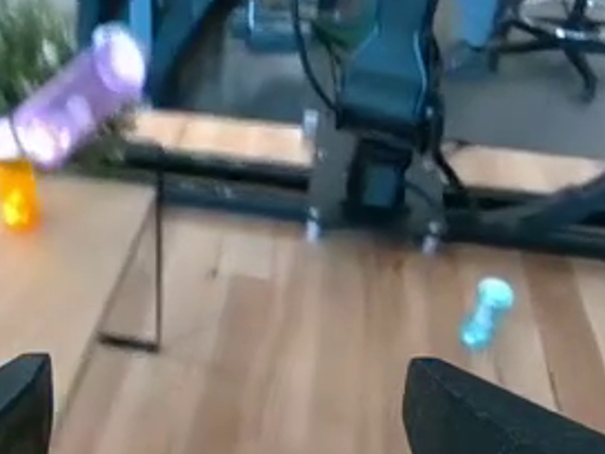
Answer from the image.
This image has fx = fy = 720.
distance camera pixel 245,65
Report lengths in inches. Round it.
Approximately 106 inches.

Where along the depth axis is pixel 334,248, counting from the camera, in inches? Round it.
Approximately 27 inches.

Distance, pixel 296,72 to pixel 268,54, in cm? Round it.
Approximately 17 centimetres.

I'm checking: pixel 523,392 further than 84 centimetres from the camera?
No.

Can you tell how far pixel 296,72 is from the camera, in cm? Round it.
Approximately 268 centimetres.

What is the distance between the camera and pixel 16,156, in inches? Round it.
Approximately 15 inches.

